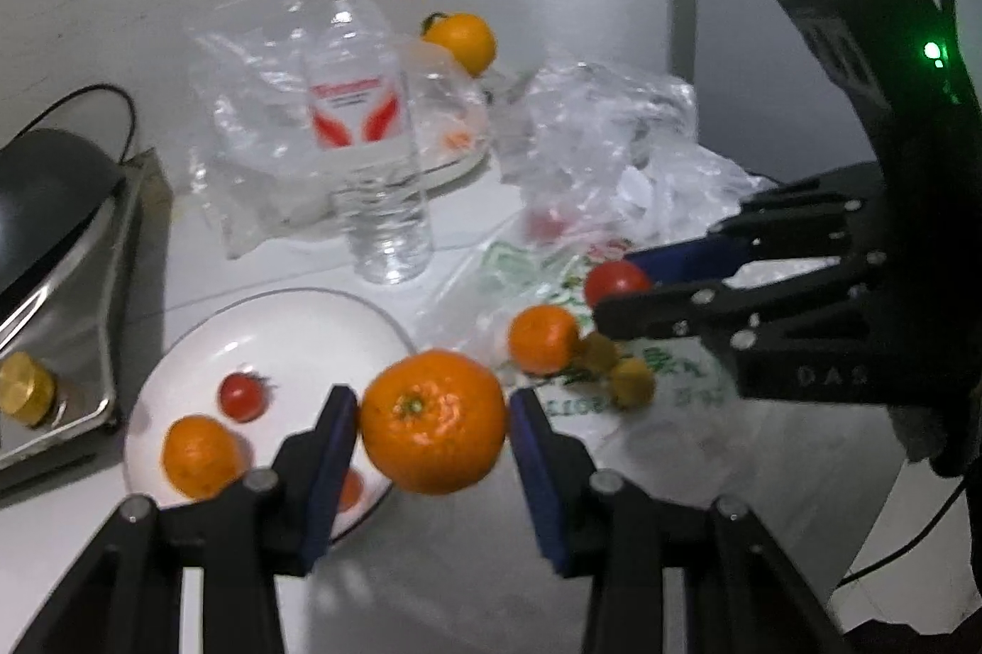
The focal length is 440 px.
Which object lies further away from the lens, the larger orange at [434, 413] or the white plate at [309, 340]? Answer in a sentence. Of the pair the larger orange at [434, 413] and the white plate at [309, 340], the one farther out is the white plate.
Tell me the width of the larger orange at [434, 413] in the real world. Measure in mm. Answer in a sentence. The physical width of the larger orange at [434, 413] comes out to 40 millimetres.
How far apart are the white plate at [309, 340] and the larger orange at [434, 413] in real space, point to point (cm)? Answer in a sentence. The Euclidean distance from the white plate at [309, 340] to the larger orange at [434, 413] measures 17.3 centimetres.
